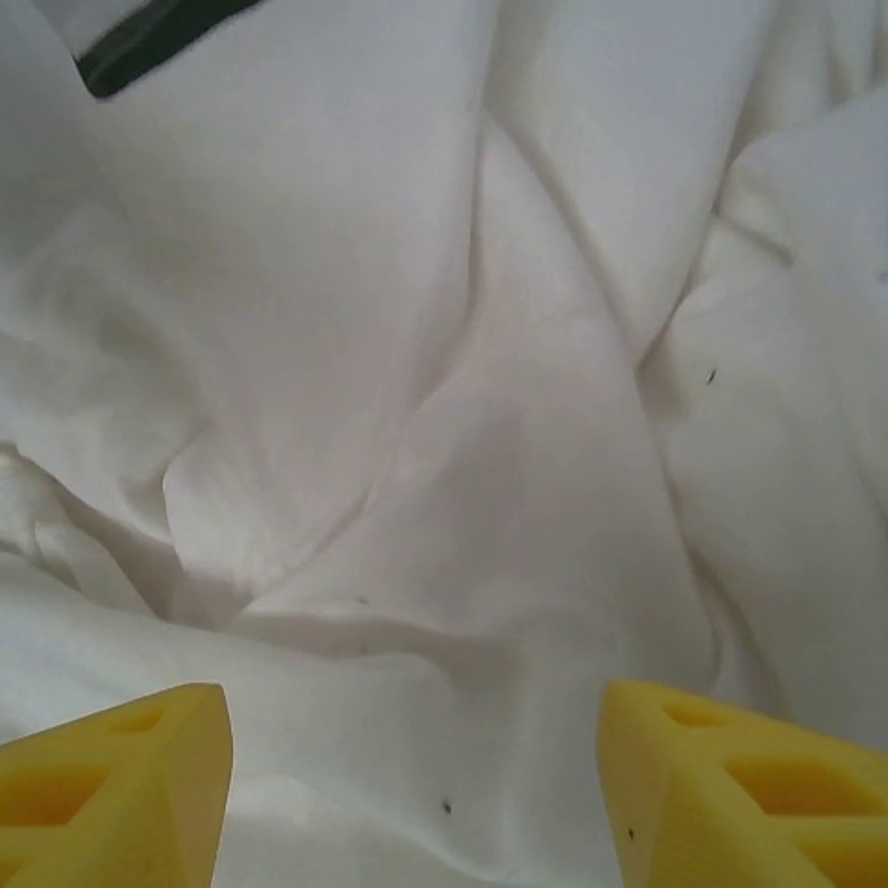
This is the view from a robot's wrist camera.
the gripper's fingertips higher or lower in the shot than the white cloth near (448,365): lower
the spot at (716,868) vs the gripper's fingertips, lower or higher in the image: lower
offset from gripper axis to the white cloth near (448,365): right 0.009 m; up 0.015 m
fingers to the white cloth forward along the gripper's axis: 0.091 m
